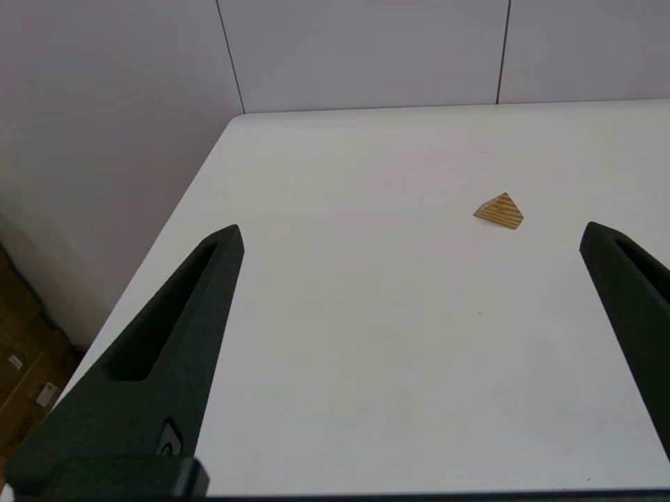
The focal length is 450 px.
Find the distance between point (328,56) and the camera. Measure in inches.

Approximately 26.5in.

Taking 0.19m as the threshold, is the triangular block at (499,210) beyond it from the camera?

Yes.

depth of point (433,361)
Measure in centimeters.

Approximately 33.8cm.

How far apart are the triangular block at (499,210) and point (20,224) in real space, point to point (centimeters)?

Approximately 100.7cm.

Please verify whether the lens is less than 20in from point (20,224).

No.

